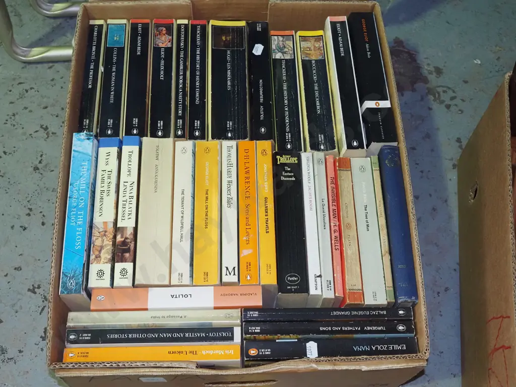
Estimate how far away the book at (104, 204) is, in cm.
82.7
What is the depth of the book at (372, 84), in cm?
91.2
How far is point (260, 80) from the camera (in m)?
0.907
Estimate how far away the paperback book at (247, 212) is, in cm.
83.6
